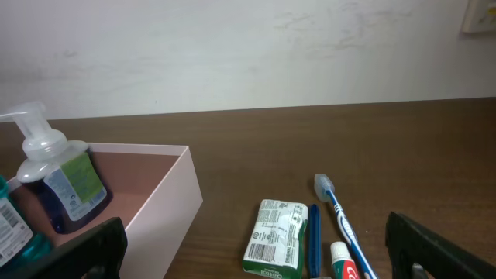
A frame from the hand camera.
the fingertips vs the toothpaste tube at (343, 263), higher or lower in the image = higher
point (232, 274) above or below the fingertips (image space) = below
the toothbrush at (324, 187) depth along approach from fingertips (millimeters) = 199
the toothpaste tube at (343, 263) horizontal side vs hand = right
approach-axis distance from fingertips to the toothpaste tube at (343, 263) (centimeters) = 9
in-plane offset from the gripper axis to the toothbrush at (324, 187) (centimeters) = right by 10, down by 12
